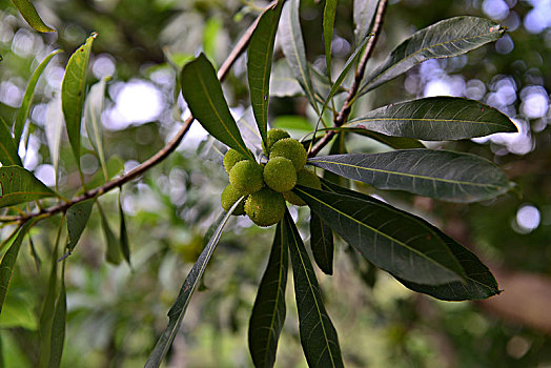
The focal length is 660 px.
I'm curious how long the narrow elongated leaf near 422,172 is. [cm] Digits only.
7.7
Would you say the cluster of green fruit near 267,180 is wider than 2 cm? Write 1 for yes and 0 for no.
1
What's the minimum gripper opening that fits around the single round fruit near 265,207 in cm? Digits only.
1.7
How far is the narrow elongated leaf near 422,172 from where the picture was taken in cm? Digits only.
25.2
